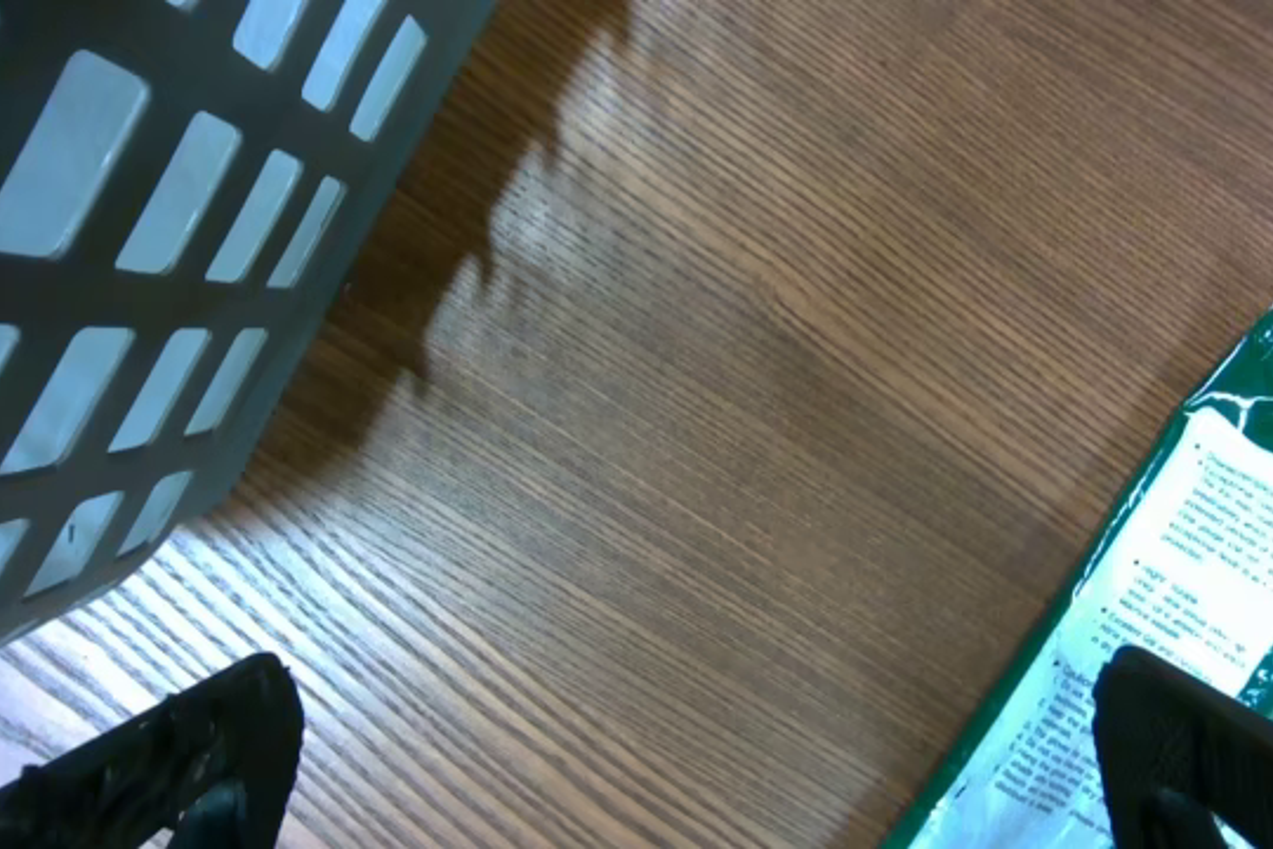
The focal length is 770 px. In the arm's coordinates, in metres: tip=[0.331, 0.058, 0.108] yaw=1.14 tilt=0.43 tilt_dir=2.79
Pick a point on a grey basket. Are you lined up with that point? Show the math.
Grey basket: pixel (182, 133)
Where the gripper would land: (712, 535)
Error right in the image ≈ -0.086 m
Error up in the image ≈ 0.080 m
Image right, in the arm's axes = (cos(yaw), sin(yaw)) = (cos(1.14), sin(1.14)) = (0.418, 0.909)
Image up, in the arm's axes = (-sin(yaw), cos(yaw)) = (-0.909, 0.418)
Move = error right × image right + error up × image up = -0.086 × (0.418, 0.909) + 0.080 × (-0.909, 0.418) = (-0.109, -0.045) m
New position = tip + move = (0.331, 0.058) + (-0.109, -0.045) = (0.222, 0.013) m
Length of the move = √((-0.109)² + (-0.045)²) = 0.118 m
Lined up (within 0.02 m)? 0.118 ≥ 0.02, so no
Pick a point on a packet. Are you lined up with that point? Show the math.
Packet: pixel (1260, 567)
Where the gripper would land: (712, 535)
Error right in the image ≈ 0.142 m
Error up in the image ≈ -0.004 m
Image right, in the arm's axes = (cos(yaw), sin(yaw)) = (cos(1.14), sin(1.14)) = (0.418, 0.909)
Image up, in the arm's axes = (-sin(yaw), cos(yaw)) = (-0.909, 0.418)
Move = error right × image right + error up × image up = 0.142 × (0.418, 0.909) + (-0.004) × (-0.909, 0.418) = (0.063, 0.127) m
New position = tip + move = (0.331, 0.058) + (0.063, 0.127) = (0.394, 0.185) m
Length of the move = √(0.063² + 0.127²) = 0.142 m
Lined up (within 0.02 m)? 0.142 ≥ 0.02, so no
